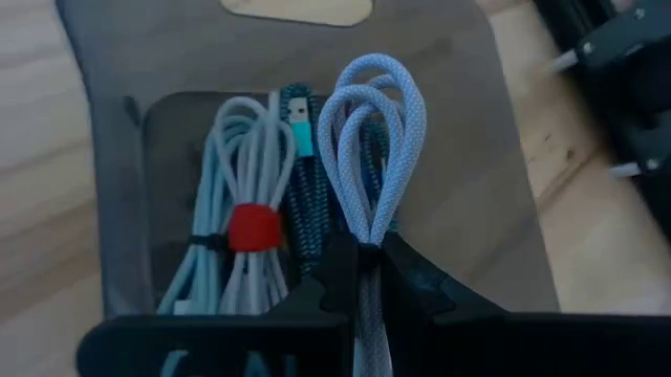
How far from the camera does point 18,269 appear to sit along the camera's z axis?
12.6cm

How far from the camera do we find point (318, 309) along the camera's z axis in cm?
6.0

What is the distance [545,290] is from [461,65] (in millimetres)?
172

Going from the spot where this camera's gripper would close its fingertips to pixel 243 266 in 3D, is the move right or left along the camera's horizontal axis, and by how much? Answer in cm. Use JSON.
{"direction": "left", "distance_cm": 4.6}

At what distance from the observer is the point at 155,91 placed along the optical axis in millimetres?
157

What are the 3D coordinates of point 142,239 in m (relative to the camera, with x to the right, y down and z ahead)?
(-0.084, 0.020, 0.145)

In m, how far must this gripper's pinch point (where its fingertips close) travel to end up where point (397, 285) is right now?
0.034

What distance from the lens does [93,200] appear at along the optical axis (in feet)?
0.459

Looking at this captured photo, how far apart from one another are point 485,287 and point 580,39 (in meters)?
0.227

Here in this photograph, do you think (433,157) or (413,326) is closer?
(413,326)

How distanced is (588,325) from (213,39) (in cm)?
18.9

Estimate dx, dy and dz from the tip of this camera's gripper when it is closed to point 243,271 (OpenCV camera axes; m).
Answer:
(-0.046, 0.011, 0.020)

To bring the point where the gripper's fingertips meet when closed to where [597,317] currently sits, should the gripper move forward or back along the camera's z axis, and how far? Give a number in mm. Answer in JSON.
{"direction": "back", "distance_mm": 73}

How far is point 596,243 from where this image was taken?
0.272m

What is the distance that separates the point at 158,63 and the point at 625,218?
0.373 metres

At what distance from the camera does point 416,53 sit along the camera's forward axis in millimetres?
229

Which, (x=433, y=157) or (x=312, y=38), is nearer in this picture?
(x=312, y=38)

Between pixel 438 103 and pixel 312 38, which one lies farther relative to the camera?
pixel 438 103

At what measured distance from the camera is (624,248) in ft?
0.937

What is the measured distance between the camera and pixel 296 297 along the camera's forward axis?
64 mm

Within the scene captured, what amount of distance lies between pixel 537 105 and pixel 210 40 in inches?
9.80

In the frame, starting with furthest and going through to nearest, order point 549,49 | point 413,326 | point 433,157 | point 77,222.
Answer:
1. point 549,49
2. point 433,157
3. point 77,222
4. point 413,326

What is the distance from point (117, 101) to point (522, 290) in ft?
0.856

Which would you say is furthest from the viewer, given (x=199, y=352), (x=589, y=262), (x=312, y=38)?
(x=589, y=262)

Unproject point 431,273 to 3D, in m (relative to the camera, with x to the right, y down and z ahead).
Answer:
(0.021, 0.018, 0.075)

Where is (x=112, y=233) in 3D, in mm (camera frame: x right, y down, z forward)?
(-94, 17, 141)

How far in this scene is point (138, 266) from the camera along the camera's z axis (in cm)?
14.2
